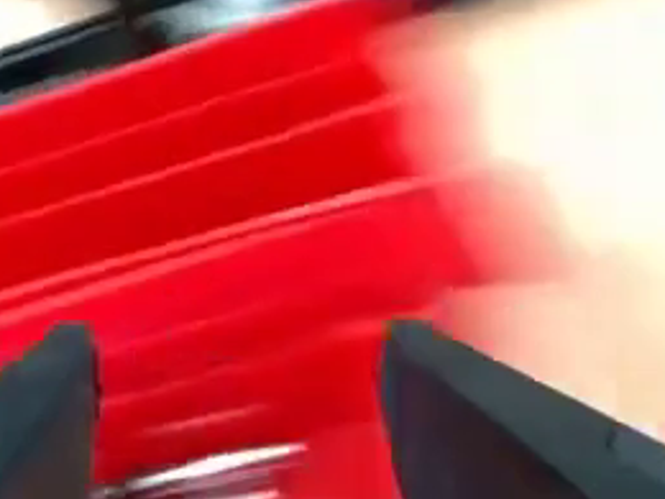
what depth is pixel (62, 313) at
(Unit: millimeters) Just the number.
239
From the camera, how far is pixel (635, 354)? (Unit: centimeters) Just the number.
31.2
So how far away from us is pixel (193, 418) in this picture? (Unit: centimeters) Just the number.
28.7
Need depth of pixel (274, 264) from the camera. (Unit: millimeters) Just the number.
250
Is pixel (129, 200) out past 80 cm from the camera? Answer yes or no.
no
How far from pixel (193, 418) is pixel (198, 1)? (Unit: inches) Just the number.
9.4
